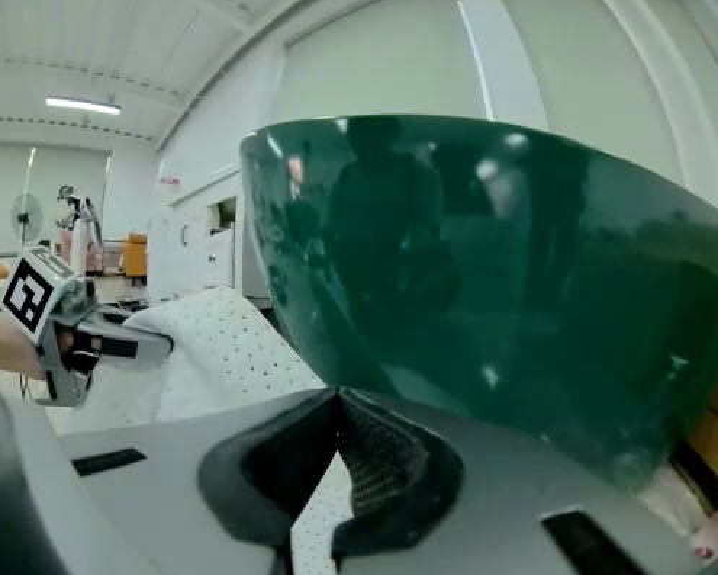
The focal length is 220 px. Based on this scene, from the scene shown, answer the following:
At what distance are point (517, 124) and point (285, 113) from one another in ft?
5.335

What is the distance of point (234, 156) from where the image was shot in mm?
1528

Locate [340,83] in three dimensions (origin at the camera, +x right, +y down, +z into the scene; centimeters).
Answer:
(-10.8, -139.2, 115.9)

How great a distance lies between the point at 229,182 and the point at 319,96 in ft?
3.606

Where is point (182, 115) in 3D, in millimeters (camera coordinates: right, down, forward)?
(-2729, -2686, 2240)

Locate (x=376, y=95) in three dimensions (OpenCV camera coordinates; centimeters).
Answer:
(12.2, -115.4, 106.0)

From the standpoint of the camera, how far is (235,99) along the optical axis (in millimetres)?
1529

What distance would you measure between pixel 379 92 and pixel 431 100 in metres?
0.343

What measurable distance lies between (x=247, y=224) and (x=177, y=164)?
5.563 ft

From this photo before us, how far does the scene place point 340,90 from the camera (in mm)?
1167

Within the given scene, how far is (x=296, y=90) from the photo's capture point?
1345mm

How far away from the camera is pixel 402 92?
3.239ft

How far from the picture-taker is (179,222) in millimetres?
1046

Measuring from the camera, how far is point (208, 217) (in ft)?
2.856

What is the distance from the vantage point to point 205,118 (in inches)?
73.98

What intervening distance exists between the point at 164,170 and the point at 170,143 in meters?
2.550

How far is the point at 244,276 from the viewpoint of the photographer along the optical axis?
0.747 m
